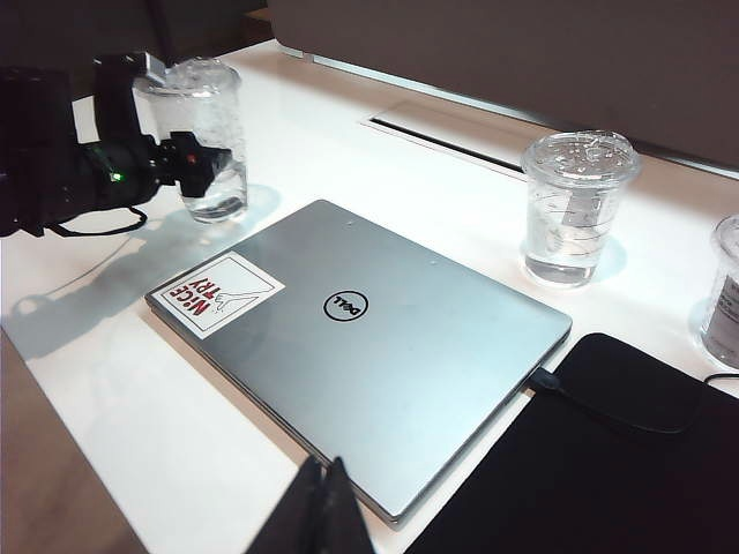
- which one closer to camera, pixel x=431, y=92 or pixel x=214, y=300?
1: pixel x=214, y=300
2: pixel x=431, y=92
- 1
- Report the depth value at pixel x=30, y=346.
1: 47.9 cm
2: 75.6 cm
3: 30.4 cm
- 1
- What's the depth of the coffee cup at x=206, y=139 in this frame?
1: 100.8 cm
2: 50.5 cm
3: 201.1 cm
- 2
